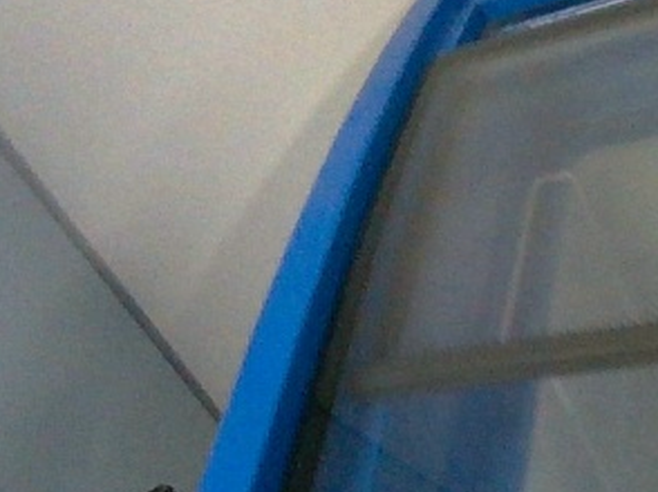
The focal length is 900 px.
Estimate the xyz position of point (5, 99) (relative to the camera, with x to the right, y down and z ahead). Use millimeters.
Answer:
(-230, -103, 696)

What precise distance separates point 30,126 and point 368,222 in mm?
425

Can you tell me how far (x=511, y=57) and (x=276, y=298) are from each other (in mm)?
190

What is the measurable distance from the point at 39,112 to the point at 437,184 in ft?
1.381

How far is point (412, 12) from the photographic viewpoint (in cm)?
50.9

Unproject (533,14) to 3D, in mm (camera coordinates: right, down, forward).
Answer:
(118, -132, 515)

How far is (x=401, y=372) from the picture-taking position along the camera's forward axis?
11.24 inches

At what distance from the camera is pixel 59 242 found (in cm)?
74.0

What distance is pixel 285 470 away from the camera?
27.1cm

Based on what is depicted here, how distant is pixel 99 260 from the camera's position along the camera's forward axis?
2.526ft

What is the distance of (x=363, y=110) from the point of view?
42.5 cm

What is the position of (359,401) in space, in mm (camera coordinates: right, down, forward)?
(10, 49, 282)

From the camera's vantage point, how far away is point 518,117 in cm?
39.0

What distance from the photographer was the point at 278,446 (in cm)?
27.4

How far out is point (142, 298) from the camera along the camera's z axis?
30.96 inches

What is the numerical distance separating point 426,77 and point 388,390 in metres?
0.209
